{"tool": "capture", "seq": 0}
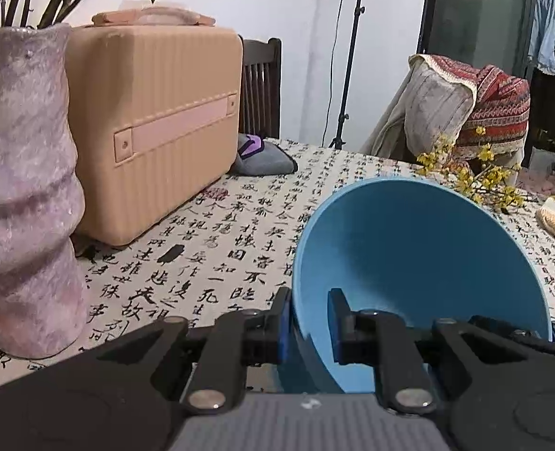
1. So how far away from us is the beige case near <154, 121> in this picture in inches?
14.1
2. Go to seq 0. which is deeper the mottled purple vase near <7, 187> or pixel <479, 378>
mottled purple vase near <7, 187>
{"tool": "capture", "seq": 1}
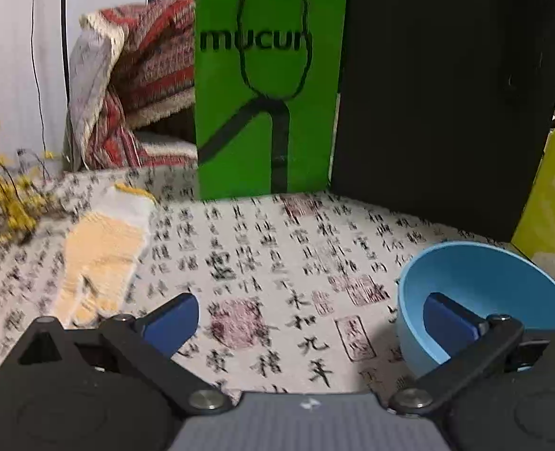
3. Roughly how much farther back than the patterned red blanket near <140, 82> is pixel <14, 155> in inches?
16.5
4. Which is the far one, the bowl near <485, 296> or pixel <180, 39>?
pixel <180, 39>
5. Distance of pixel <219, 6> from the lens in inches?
12.9
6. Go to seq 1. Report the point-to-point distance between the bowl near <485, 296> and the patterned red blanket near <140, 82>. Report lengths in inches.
36.3
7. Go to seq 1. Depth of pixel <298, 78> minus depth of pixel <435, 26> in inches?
2.8
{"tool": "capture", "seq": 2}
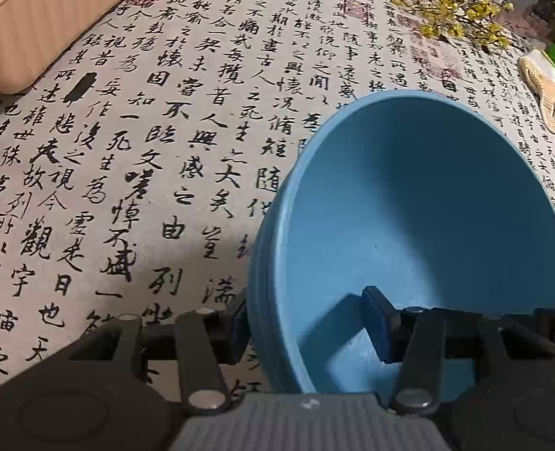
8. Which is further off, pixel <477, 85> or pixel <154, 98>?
pixel <477, 85>
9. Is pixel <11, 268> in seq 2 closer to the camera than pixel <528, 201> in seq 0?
Yep
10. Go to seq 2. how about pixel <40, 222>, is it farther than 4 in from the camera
Yep
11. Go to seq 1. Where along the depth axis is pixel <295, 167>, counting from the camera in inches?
18.1
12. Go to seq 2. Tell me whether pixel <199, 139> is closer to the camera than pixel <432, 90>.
Yep
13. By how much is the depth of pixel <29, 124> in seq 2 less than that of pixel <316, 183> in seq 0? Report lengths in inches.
14.2
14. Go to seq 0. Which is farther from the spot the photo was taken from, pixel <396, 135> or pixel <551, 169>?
pixel <551, 169>
